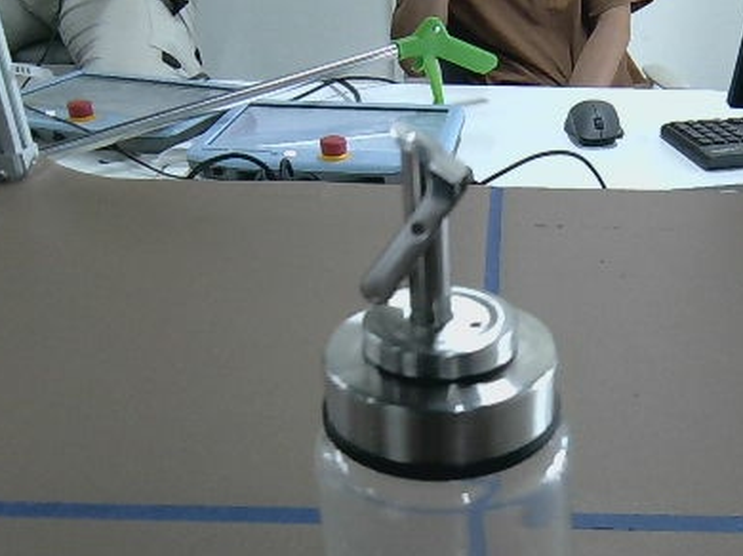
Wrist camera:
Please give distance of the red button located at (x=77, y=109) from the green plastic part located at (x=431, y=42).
45.0 cm
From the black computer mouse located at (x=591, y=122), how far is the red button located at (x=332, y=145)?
35.2 cm
